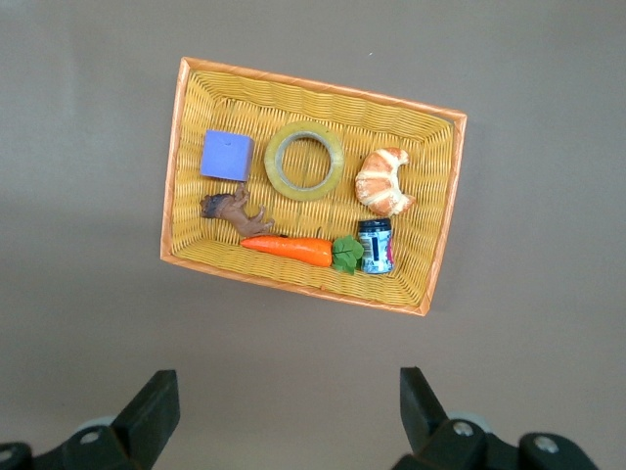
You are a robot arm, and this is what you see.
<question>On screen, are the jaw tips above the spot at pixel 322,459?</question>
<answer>Yes.</answer>
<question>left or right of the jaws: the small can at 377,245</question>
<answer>Right.</answer>
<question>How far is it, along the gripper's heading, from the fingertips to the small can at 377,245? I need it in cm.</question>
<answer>38.1 cm.</answer>
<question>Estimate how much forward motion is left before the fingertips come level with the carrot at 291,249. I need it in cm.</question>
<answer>40.5 cm.</answer>
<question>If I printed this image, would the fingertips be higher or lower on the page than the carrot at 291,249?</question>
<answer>Lower.</answer>
